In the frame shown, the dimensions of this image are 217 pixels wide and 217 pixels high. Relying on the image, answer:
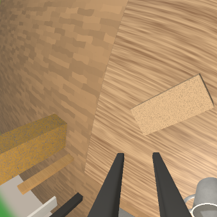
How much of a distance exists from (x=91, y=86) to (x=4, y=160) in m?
0.99

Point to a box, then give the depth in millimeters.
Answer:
(173,105), 232 millimeters

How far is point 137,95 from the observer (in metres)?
0.32

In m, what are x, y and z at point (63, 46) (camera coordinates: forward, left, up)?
(1.347, 0.454, 0.586)

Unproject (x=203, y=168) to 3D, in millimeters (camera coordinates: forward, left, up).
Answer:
(267, -201, -134)

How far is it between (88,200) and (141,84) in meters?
2.12

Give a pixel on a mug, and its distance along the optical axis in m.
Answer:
(207, 195), 0.215 m

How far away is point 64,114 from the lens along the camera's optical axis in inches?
61.98

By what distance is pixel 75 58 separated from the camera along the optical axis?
1279mm

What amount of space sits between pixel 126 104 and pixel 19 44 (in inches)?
92.38

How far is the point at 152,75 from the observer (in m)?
0.29

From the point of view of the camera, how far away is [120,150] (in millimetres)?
387

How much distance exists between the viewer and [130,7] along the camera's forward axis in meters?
0.27

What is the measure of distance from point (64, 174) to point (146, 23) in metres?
2.19

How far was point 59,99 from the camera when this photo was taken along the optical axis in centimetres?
156.1

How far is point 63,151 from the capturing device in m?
1.82
